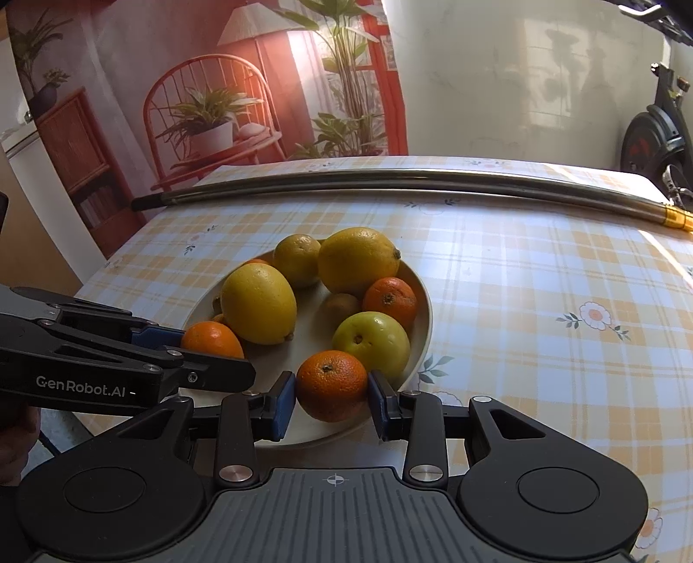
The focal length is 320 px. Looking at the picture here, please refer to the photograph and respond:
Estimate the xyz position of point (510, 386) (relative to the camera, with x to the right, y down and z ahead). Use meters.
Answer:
(0.117, 0.054, 0.183)

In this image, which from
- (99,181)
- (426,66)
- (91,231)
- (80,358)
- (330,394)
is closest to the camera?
(80,358)

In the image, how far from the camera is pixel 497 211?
324 millimetres

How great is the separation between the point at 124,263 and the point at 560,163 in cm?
163.5

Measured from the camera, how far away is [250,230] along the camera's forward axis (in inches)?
15.99

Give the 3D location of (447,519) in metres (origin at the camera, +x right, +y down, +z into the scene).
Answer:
(0.020, 0.037, 0.044)

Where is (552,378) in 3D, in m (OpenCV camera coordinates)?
(0.148, 0.051, 0.176)

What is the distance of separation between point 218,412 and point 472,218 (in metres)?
0.33

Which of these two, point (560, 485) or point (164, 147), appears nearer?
point (560, 485)

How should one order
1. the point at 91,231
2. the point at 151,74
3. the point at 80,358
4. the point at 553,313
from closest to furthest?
the point at 80,358 → the point at 553,313 → the point at 151,74 → the point at 91,231

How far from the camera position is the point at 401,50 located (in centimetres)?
102.7

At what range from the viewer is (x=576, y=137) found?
0.98m

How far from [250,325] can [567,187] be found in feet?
1.24

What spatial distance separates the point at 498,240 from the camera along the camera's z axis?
288 mm

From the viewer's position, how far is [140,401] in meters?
0.10

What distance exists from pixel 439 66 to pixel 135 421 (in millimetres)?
1482

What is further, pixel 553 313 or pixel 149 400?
pixel 553 313

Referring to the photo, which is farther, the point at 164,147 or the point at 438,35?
the point at 438,35

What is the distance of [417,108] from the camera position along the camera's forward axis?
1.20 meters

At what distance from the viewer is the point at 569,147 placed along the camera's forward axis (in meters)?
1.03

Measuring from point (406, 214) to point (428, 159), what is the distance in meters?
0.20

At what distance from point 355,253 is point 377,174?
210mm

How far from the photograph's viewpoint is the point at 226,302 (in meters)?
0.23
